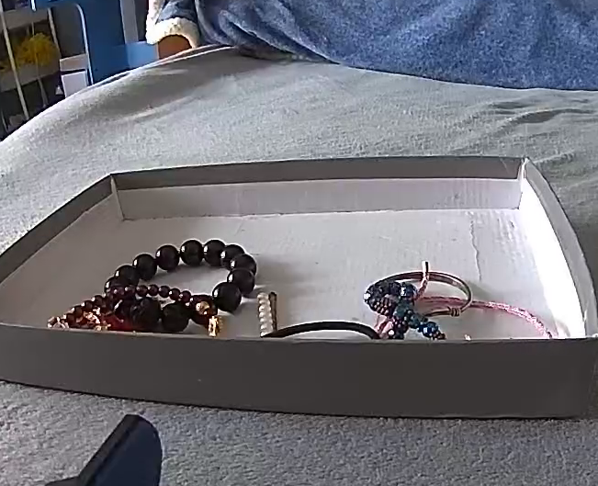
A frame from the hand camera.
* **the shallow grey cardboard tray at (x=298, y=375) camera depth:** 19.8 cm
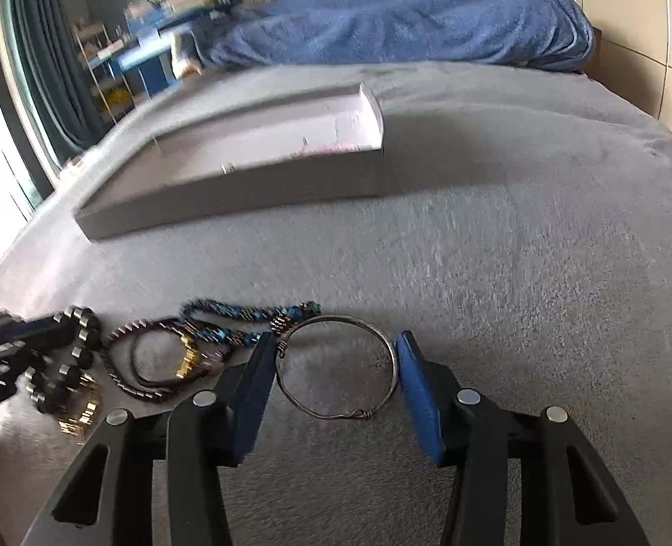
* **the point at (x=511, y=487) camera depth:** 7.5 cm
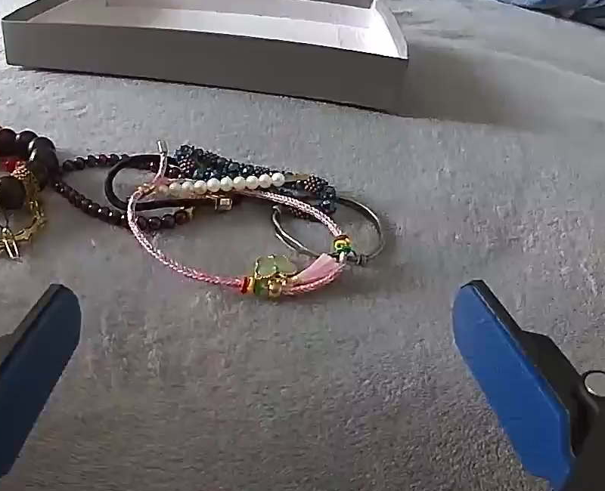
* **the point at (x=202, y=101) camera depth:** 27.1 cm
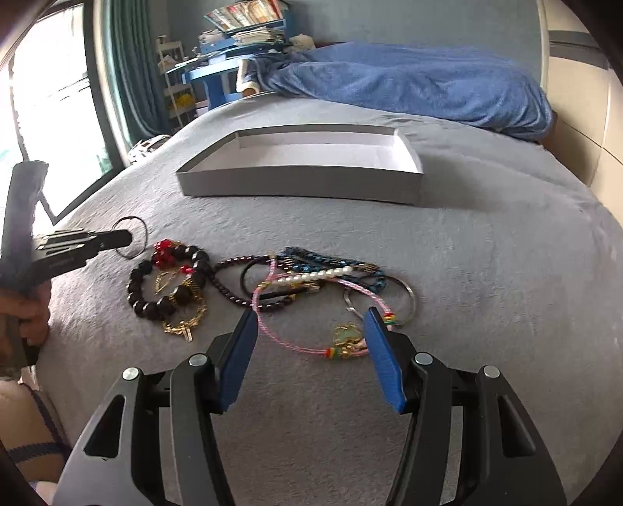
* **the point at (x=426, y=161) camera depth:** 32.8 cm
